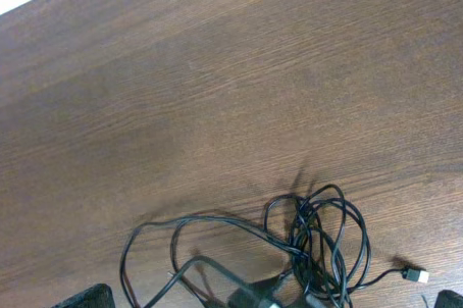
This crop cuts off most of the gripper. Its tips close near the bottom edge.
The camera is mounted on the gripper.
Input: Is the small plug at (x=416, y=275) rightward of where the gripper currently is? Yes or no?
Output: yes
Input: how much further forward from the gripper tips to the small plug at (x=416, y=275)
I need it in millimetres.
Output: 203 mm ahead.
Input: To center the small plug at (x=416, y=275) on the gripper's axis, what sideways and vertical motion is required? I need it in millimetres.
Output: You'd move 145 mm right and 161 mm down.
